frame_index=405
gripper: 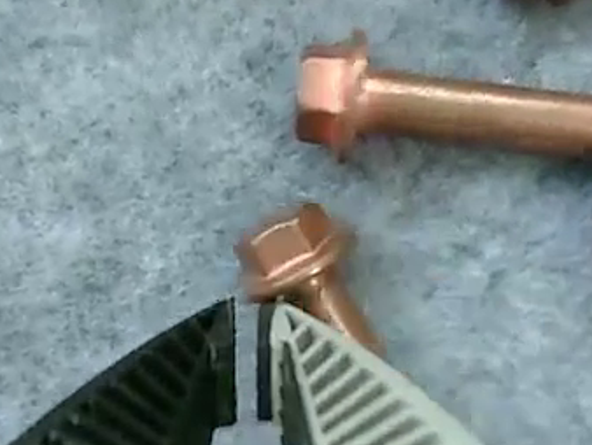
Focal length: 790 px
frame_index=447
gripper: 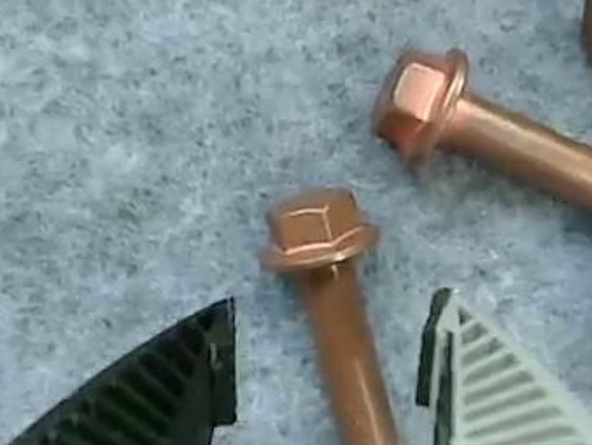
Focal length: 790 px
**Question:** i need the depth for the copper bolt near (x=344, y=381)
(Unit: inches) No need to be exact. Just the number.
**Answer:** 5

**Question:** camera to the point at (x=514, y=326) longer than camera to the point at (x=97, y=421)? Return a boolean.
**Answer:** True

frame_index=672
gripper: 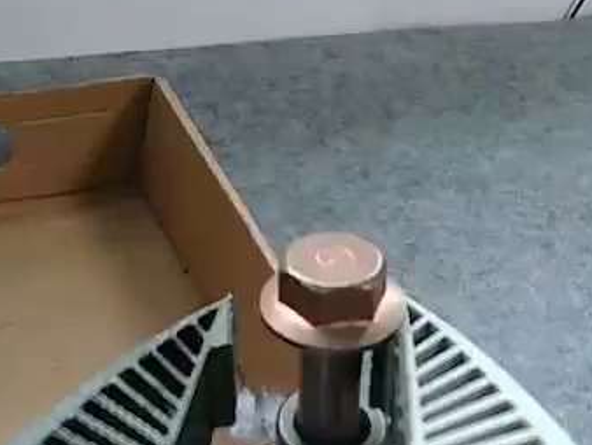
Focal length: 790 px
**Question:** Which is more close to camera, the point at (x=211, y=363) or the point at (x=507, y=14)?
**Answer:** point at (x=211, y=363)

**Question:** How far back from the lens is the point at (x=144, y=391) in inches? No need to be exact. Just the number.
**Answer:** 4

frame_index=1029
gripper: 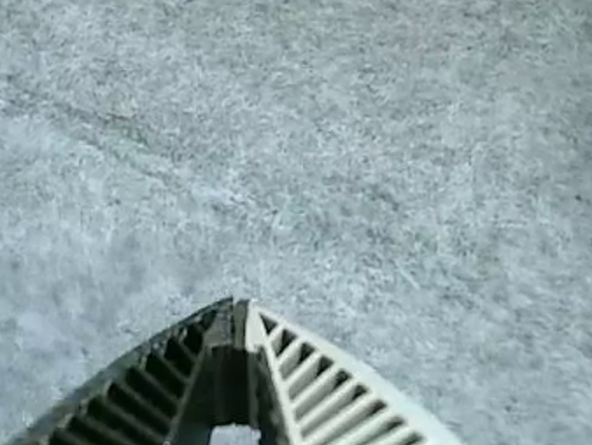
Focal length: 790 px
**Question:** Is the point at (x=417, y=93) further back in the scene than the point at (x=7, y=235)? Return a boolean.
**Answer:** True

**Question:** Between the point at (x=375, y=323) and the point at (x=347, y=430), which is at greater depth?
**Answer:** point at (x=375, y=323)

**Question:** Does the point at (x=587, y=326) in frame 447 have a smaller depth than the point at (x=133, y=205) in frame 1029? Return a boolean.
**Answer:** True

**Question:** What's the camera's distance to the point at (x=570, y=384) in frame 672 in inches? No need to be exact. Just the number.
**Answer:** 15

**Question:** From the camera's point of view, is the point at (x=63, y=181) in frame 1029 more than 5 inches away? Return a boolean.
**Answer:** True

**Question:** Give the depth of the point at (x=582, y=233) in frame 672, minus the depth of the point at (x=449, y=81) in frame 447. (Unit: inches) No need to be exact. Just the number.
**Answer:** 14

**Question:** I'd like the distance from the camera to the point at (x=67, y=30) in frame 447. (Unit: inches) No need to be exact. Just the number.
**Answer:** 5

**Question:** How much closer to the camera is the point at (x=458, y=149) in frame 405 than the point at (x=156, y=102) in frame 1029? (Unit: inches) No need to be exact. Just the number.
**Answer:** 3

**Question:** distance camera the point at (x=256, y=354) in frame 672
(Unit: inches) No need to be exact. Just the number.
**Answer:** 13

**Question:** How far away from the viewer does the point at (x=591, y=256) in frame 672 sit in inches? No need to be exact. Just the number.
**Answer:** 18

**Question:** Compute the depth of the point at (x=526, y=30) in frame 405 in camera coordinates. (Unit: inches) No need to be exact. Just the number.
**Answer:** 5

